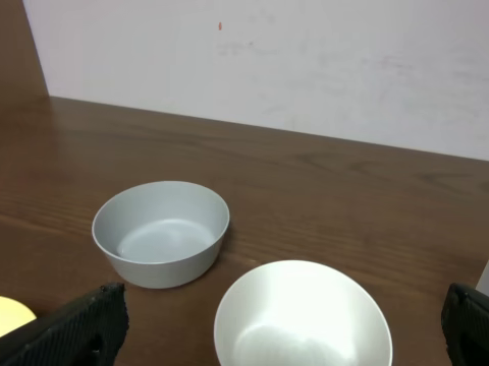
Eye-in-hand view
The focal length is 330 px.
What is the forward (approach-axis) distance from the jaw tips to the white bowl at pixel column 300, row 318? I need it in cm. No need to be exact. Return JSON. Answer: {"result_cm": 13}
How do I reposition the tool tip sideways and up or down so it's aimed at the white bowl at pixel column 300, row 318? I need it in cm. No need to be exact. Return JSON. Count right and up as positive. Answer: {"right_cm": 2, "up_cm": -15}
